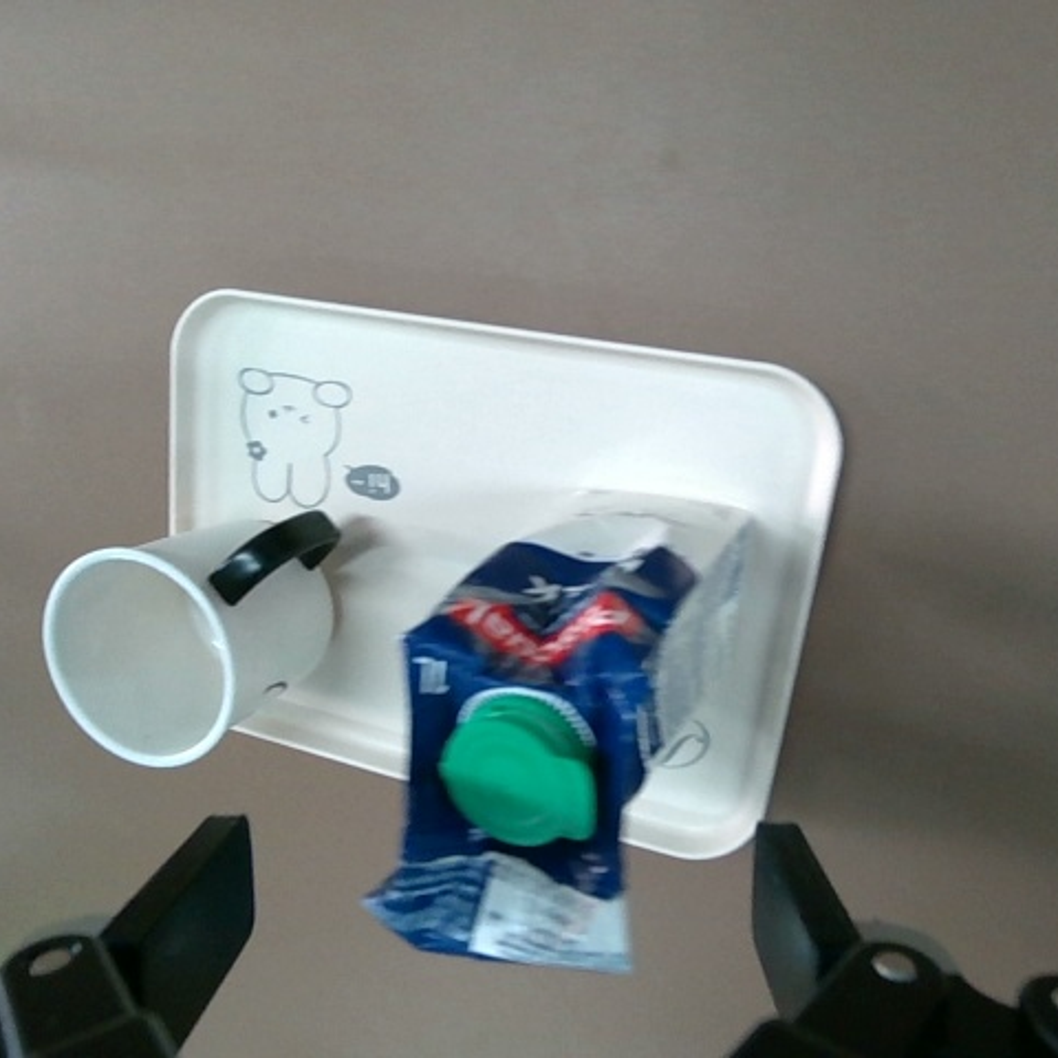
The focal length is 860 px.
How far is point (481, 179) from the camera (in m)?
0.354
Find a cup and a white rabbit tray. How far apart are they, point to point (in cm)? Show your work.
Cup: pixel (173, 633), depth ≈ 40.8 cm
White rabbit tray: pixel (437, 435), depth ≈ 38.2 cm
Offset across the image ≈ 16.0 cm
Depth offset = 40.8 - 38.2 = 2.6 cm
Total distance = √(offset across the image² + depth offset²) = √(16.0² + 2.6²) = 16.2 cm
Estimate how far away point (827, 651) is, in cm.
35.5
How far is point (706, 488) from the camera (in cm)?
35.3
